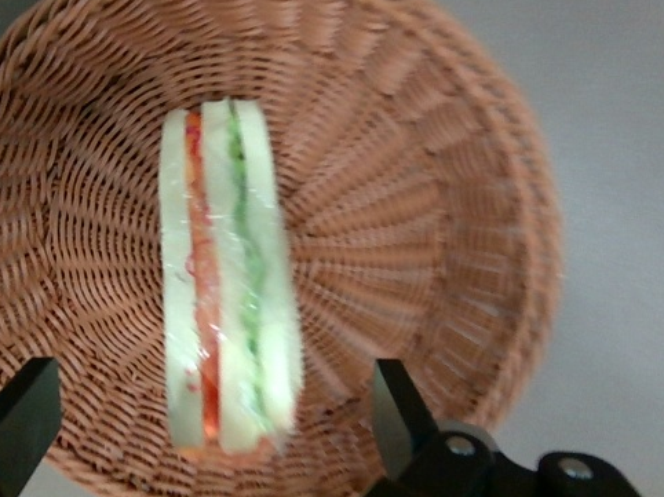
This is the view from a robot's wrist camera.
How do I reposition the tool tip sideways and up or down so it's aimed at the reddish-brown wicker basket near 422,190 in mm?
right 96 / up 36
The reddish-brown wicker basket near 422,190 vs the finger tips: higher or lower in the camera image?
higher
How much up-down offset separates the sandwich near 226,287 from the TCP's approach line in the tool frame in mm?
up 10
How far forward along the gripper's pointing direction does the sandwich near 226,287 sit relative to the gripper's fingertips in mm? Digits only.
45
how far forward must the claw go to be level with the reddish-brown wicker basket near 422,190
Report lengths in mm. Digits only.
118
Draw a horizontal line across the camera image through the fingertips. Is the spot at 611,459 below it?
yes
